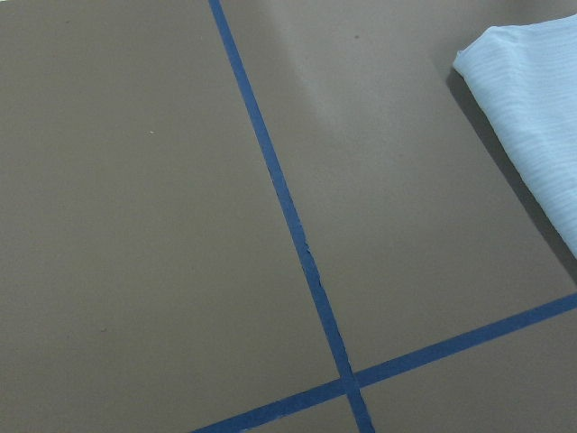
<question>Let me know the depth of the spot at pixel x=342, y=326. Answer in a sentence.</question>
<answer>The range from the camera to the spot at pixel x=342, y=326 is 0.290 m.</answer>
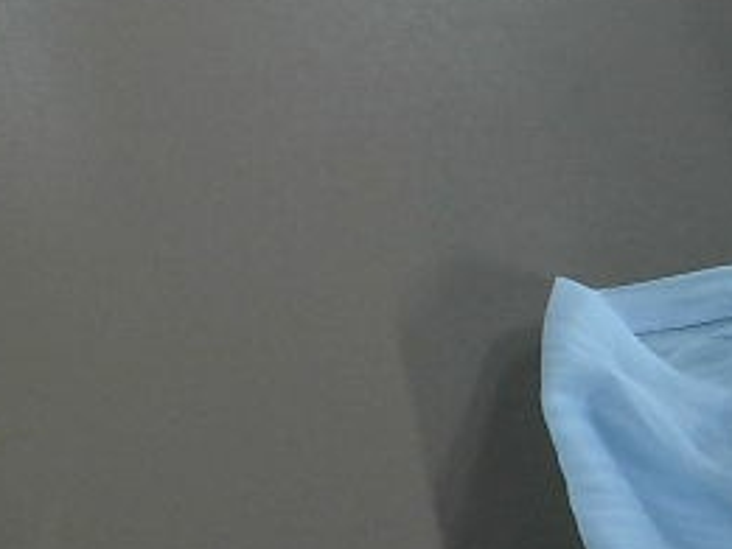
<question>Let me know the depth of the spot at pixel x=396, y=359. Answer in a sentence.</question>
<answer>The range from the camera to the spot at pixel x=396, y=359 is 0.318 m.</answer>
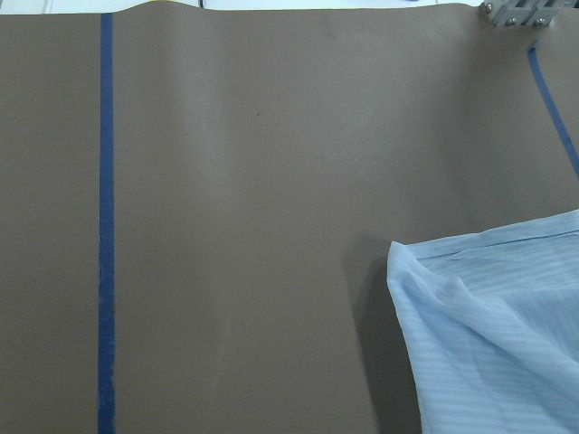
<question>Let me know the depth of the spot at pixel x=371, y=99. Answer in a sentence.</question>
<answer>The range from the camera to the spot at pixel x=371, y=99 is 0.373 m.</answer>
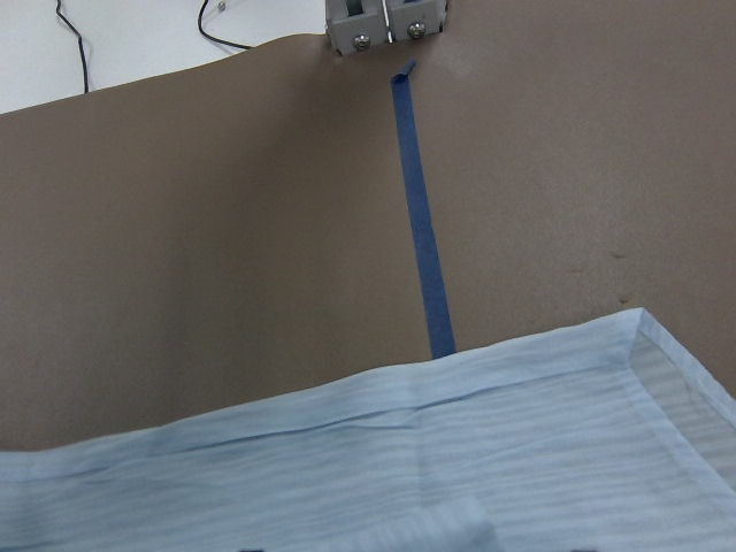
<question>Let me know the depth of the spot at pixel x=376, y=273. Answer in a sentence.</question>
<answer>The range from the camera to the spot at pixel x=376, y=273 is 0.244 m.</answer>
